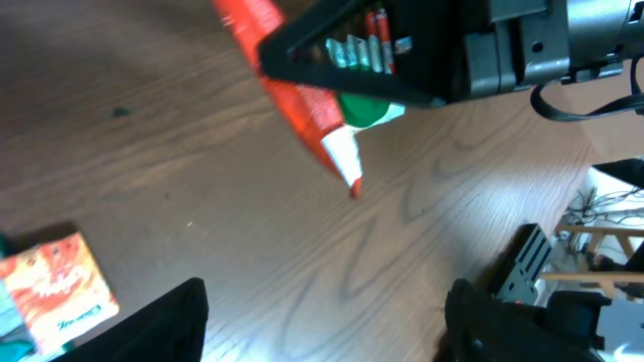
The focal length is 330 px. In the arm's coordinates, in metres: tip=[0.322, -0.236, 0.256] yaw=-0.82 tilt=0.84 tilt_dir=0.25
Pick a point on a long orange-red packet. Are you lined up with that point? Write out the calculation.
Long orange-red packet: at (254, 18)
Where the gripper would land if it went straight down: (195, 273)
Error right in the image ≈ -0.018 m, ignoring height (the point only appears right of the landing spot because of the viewpoint)
Error up in the image ≈ 0.115 m
Image right, in the arm's axes = (cos(yaw), sin(yaw)) = (cos(-0.82), sin(-0.82)) = (0.682, -0.731)
Image up, in the arm's axes = (-sin(yaw), cos(yaw)) = (0.731, 0.682)
Move = error right · image right + error up · image up = -0.018 · (0.682, -0.731) + 0.115 · (0.731, 0.682) = (0.072, 0.092) m
New position = tip + move = (0.322, -0.236) + (0.072, 0.092) = (0.394, -0.144) m
Distance to move = √(0.072² + 0.092²) = 0.117 m
Lined up (within 0.02 m)? 0.117 ≥ 0.02, so no
